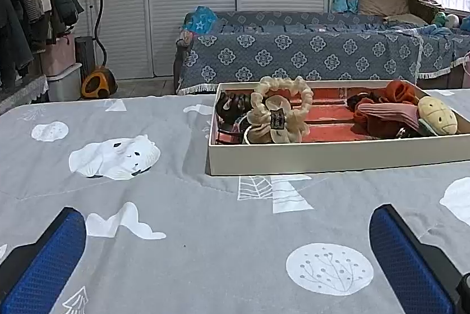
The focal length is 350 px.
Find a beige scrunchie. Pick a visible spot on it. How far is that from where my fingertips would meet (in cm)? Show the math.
Where the fingertips would meet: at (224, 203), depth: about 13.1 cm
Beige scrunchie: at (261, 131), depth: about 37.3 cm
Ahead = object depth - fingertip depth = 37.3 - 13.1 = 24.2 cm
Right of the fingertips: about 3.9 cm
Down from the fingertips: about -1.5 cm
Distance = sqrt(ahead^2 + right^2 + down^2) = sqrt(24.2^2 + 3.9^2 + (-1.5)^2) = 24.6 cm
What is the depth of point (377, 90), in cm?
55.7
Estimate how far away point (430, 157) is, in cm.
33.9
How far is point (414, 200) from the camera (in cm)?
28.4
